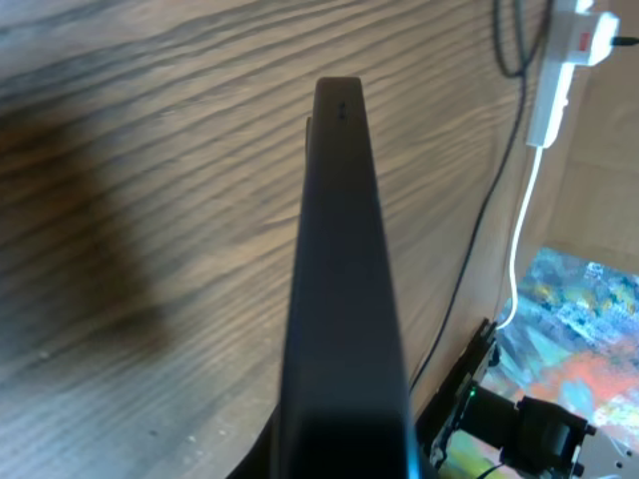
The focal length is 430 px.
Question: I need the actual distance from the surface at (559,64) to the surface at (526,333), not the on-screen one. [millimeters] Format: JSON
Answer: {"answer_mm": 849}

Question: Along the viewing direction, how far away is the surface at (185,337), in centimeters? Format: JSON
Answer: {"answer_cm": 17.3}

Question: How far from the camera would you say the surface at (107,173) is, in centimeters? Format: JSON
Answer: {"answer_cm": 12.9}

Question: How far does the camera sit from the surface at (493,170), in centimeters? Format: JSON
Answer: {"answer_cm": 44.5}

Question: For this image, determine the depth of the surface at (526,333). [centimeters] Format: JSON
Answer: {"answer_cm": 112.1}

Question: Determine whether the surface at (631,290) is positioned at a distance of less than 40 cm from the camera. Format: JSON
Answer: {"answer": false}

